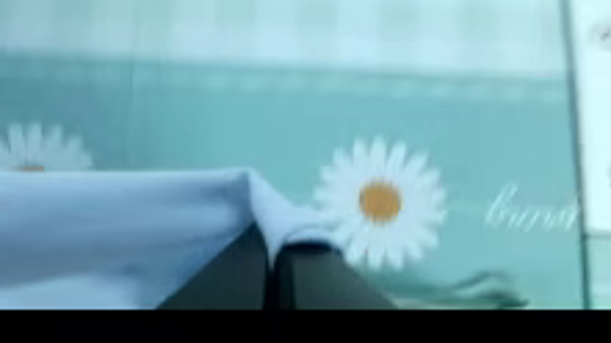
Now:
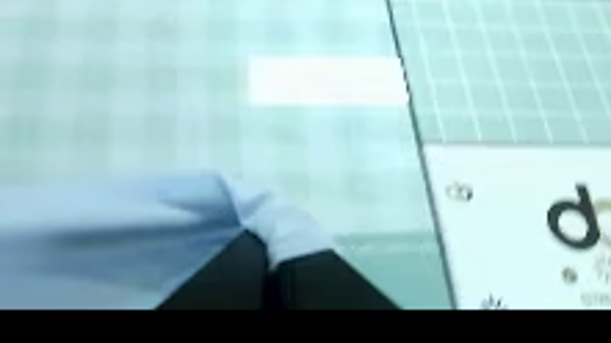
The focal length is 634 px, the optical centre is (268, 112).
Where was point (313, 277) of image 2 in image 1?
on the gripper
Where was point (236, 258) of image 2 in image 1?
on the gripper
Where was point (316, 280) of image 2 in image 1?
on the gripper
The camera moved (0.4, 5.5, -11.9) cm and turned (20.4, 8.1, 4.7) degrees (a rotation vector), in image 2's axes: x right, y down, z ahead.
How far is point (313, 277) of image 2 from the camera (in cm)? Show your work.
Match in image 1: it moves with the camera, so can't triangulate
Estimated depth ~ 14.9 cm
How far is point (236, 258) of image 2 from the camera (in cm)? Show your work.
Match in image 1: it moves with the camera, so can't triangulate
Estimated depth ~ 15.9 cm
